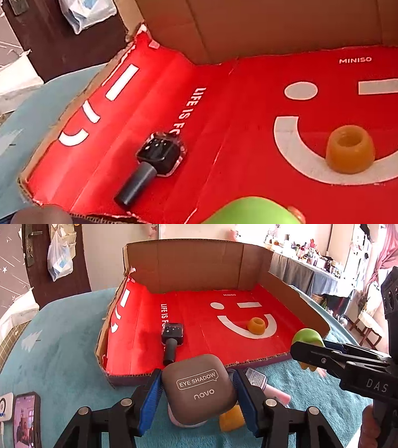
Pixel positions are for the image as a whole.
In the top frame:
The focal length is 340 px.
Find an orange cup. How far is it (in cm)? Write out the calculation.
Position in the image: (350, 148)
Edge pixels: (350, 124), (350, 174)
Span in pixels = 174 - 124 = 50 px
Real span ≈ 3.6 cm
Distance from the camera = focal length * real span / span in pixels = 340 * 3.6 / 50 = 24.5 cm
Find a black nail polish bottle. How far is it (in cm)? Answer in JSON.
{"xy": [152, 165], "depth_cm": 27.9}
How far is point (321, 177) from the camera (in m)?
0.236
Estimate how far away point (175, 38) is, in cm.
41.0
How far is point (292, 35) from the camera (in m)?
0.366
